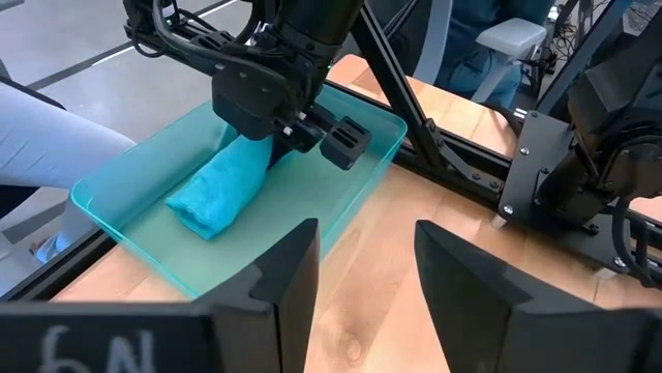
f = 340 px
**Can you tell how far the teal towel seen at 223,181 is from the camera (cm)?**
31.0

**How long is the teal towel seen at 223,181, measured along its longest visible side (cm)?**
11.6

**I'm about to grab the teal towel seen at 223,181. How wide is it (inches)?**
2.2

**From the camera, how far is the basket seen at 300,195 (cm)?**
36.5

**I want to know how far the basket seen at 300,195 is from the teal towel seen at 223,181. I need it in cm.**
8.7

